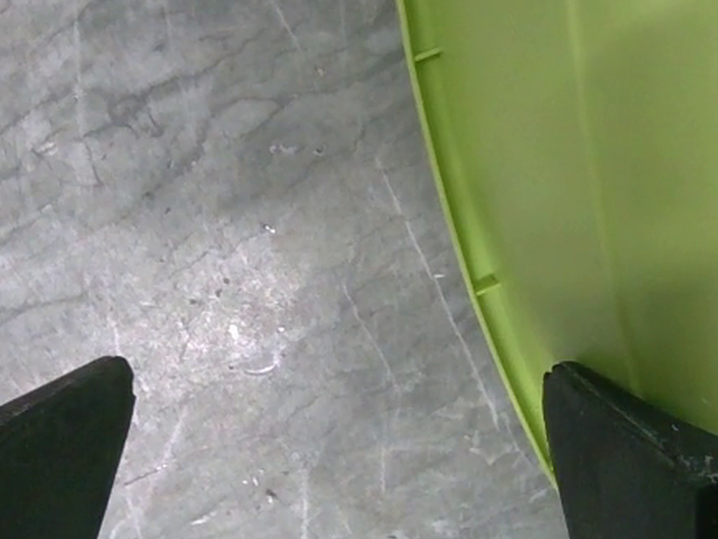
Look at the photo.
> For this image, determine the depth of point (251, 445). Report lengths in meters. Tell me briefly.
The camera sees point (251, 445) at a depth of 0.213 meters.
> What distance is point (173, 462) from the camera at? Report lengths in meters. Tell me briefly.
Point (173, 462) has a depth from the camera of 0.215 meters.
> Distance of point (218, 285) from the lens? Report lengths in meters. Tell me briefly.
The z-distance from the camera to point (218, 285) is 0.194 meters.
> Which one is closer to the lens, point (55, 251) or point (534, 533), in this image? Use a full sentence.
In this photo, of point (55, 251) and point (534, 533), the one closer to the camera is point (55, 251).
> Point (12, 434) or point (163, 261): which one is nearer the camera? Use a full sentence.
Measured from the camera, the closer of point (12, 434) and point (163, 261) is point (12, 434).
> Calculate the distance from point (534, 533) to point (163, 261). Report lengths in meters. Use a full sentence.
The segment joining point (534, 533) and point (163, 261) has a length of 0.145 meters.
